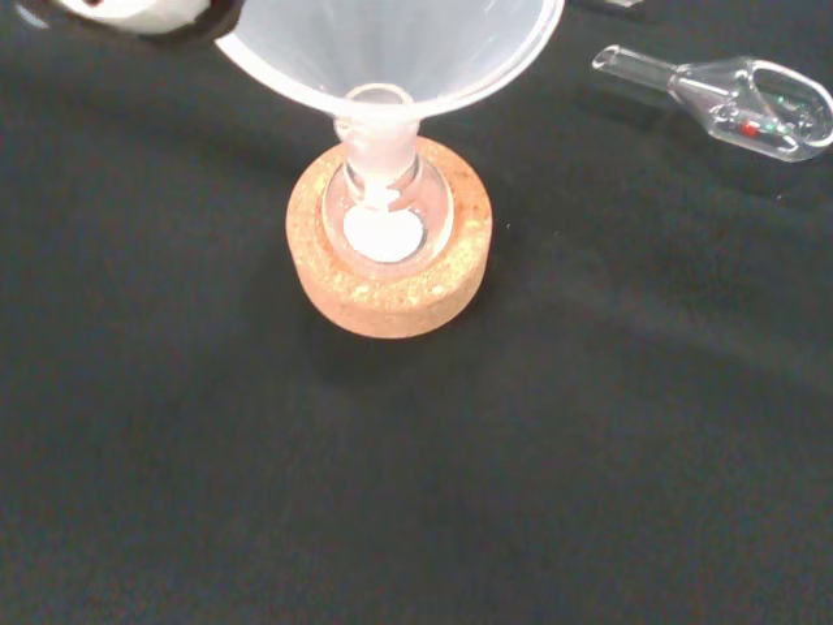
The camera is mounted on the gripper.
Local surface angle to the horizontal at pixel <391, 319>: 88°
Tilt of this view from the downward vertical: 24°
